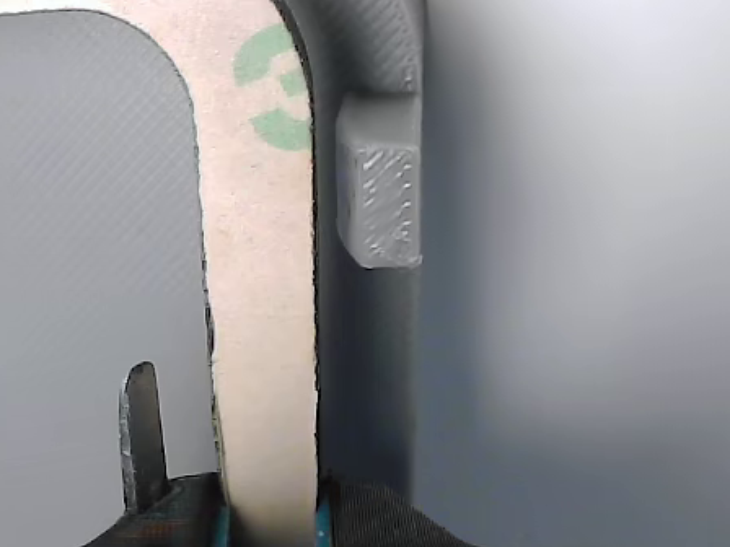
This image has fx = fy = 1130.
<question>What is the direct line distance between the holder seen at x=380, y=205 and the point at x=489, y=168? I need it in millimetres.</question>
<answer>67</answer>
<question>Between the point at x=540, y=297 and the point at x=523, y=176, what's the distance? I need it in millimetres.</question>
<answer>21</answer>
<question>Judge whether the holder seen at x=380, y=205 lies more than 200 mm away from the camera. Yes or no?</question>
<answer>No</answer>
